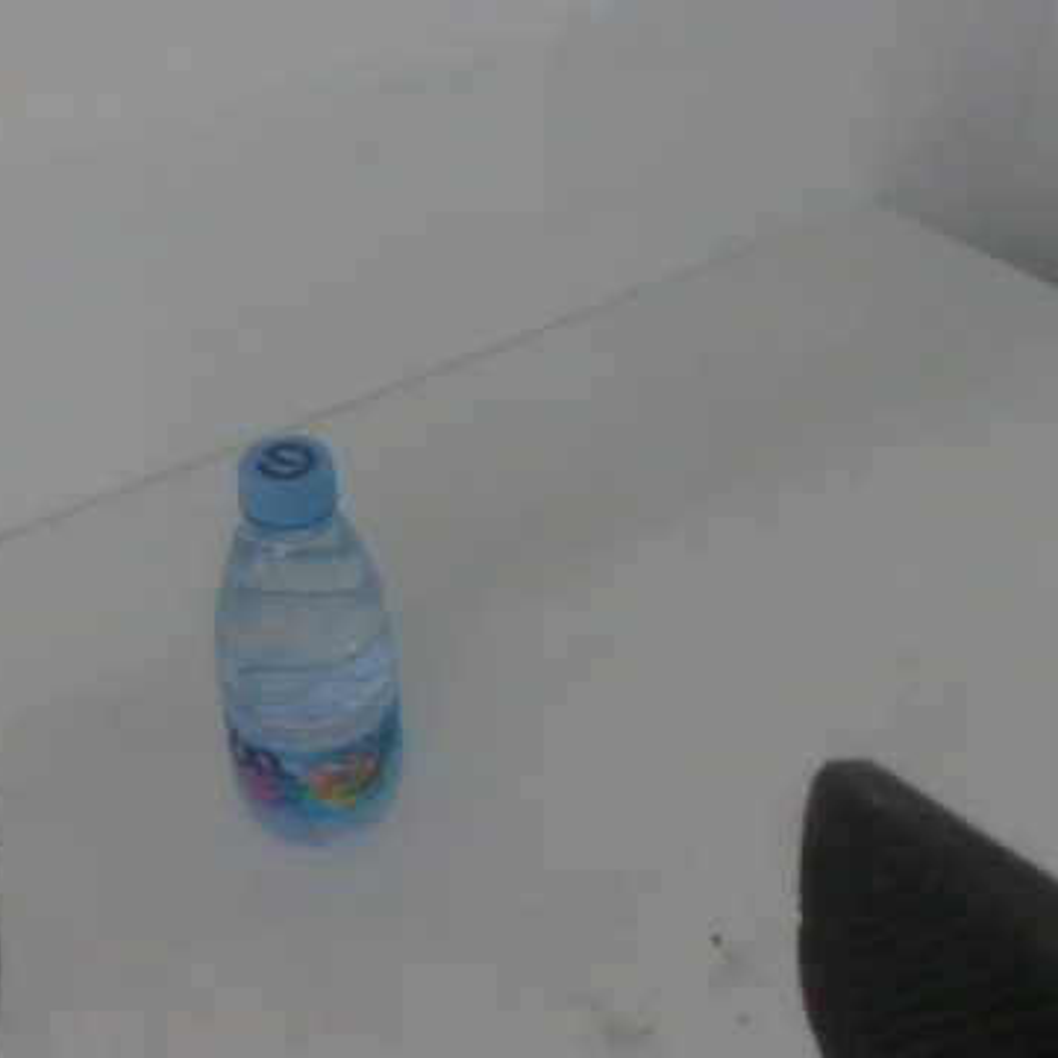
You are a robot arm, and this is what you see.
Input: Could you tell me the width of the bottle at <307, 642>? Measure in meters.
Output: About 0.062 meters, judging by the image.
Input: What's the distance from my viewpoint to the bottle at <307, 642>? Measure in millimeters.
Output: Close to 446 millimeters.
